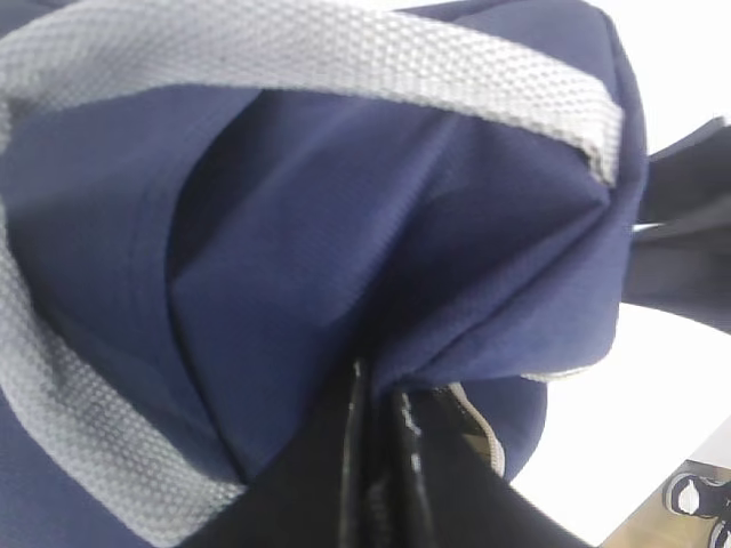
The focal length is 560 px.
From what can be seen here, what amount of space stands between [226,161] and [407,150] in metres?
0.033

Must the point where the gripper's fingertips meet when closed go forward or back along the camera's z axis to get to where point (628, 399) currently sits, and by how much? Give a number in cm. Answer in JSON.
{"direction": "forward", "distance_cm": 31.7}

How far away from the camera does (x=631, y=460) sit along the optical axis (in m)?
0.439

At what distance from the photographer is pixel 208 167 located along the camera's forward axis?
10.1cm

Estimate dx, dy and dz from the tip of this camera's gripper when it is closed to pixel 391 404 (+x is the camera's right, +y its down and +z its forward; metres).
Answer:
(0.002, -0.006, -0.023)

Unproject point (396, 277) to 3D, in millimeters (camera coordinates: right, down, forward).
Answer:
(6, 4, 109)

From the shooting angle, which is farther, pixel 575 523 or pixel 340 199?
pixel 575 523

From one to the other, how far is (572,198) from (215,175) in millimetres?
65

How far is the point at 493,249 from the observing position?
105mm

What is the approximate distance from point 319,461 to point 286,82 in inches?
2.54

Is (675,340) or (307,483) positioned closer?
(307,483)

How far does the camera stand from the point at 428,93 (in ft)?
0.331

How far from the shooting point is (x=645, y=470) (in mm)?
447

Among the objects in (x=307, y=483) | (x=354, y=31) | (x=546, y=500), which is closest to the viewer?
(x=307, y=483)

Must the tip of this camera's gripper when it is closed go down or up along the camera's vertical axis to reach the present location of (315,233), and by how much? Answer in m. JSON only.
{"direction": "up", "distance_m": 0.036}

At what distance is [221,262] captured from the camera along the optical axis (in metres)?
0.099

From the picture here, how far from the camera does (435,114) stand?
103 mm

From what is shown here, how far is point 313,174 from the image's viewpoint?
0.329ft

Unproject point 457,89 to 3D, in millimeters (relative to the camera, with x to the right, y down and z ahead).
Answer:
(16, -30, 101)

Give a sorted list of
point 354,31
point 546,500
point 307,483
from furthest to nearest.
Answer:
point 546,500 → point 354,31 → point 307,483

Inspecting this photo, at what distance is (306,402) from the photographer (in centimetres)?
10.5

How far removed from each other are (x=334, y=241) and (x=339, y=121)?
0.073 feet

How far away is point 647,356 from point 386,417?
41.6 centimetres

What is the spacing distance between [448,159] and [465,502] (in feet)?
0.197

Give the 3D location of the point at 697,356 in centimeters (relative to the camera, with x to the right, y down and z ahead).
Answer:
(28.2, 8.6, 48.2)

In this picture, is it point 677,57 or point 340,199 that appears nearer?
point 340,199

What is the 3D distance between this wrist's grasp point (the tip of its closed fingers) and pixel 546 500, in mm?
331
